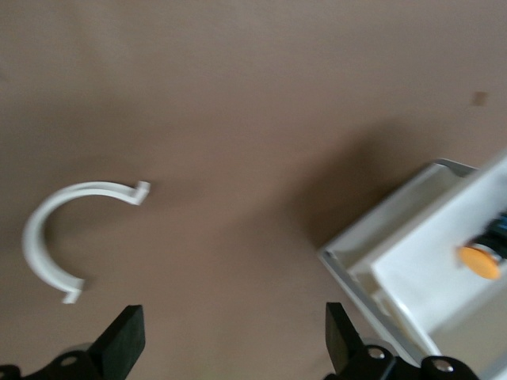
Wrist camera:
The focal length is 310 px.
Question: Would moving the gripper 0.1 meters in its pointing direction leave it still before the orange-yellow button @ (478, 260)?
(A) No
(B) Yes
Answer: (B)

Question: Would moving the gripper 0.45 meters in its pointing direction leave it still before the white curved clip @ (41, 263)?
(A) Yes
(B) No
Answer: (B)

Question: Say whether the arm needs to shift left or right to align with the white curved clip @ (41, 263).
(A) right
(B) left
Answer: (B)

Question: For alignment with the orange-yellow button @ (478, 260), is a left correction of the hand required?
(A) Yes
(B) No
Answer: (B)

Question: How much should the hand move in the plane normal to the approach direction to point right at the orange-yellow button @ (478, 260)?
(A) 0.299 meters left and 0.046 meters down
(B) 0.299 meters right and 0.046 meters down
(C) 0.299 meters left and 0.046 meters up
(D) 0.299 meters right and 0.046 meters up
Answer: (B)

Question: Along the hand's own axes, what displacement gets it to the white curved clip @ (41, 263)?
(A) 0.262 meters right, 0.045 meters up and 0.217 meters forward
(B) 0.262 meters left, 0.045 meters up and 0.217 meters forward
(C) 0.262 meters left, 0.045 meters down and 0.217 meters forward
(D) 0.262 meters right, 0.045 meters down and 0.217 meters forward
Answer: (C)

